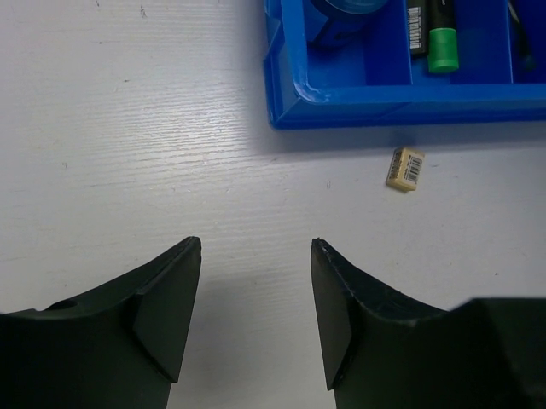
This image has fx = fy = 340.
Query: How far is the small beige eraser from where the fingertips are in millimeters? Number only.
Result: 184
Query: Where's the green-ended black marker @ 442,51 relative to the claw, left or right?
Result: right
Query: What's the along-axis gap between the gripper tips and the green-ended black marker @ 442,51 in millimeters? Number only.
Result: 194
